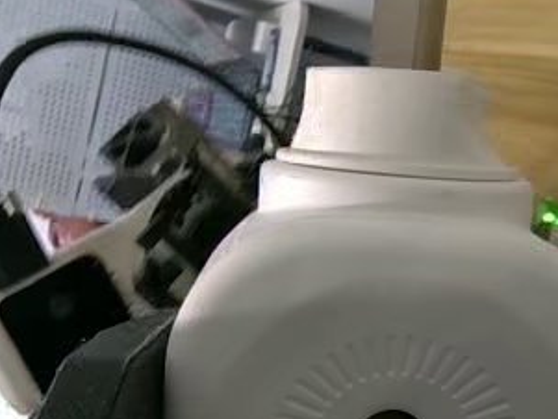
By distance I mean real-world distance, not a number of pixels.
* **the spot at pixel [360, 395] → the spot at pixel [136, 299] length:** 18.6 centimetres
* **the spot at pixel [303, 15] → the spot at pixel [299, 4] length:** 1.9 centimetres
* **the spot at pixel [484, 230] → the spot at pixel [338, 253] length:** 1.8 centimetres
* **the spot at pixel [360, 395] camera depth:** 8.3 centimetres
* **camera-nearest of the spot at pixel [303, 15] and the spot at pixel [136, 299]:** The spot at pixel [136, 299]
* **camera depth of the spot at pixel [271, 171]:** 9.6 centimetres
